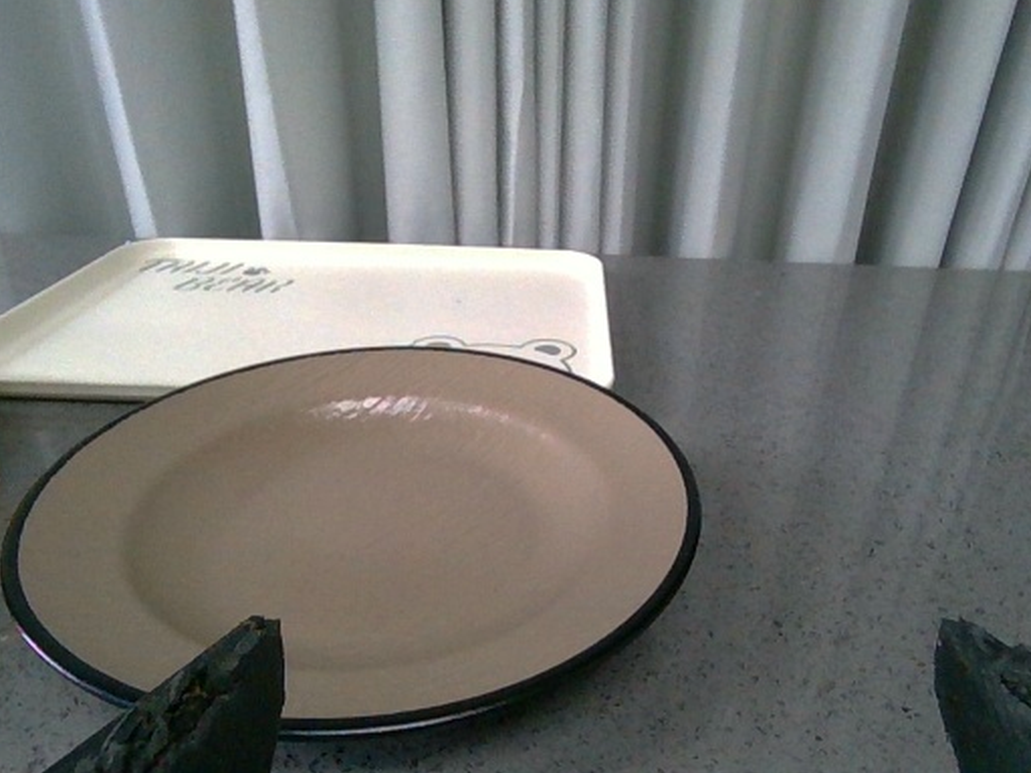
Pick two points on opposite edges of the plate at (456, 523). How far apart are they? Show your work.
Physical size ≈ 21.0 cm
Edges: (5, 583), (696, 502)
Size in the image = sqrt((696 - 5)^2 + (583 - 502)^2) = 696 px
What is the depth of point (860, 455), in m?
0.400
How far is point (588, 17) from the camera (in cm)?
58.6
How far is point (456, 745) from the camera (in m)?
0.240
